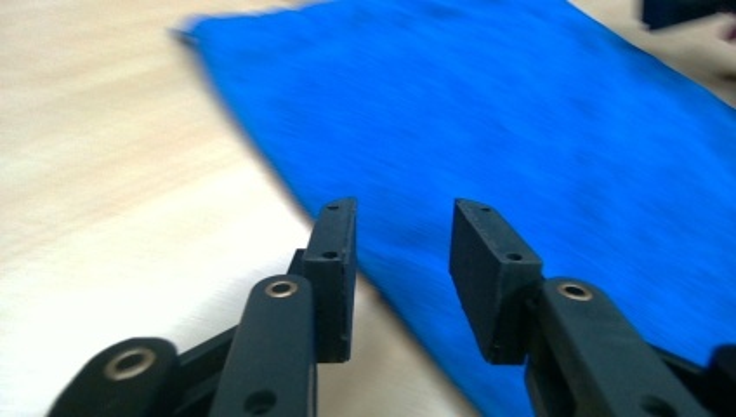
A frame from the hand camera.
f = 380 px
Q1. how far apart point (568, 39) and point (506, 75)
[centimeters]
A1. Approximately 9.2 cm.

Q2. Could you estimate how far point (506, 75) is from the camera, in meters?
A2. Approximately 0.247 m.

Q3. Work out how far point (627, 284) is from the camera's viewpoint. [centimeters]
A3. Approximately 16.9 cm.

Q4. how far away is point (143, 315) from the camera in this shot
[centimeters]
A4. Approximately 12.2 cm.

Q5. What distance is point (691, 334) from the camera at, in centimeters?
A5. Approximately 16.0 cm.

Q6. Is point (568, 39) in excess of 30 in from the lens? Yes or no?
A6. No.

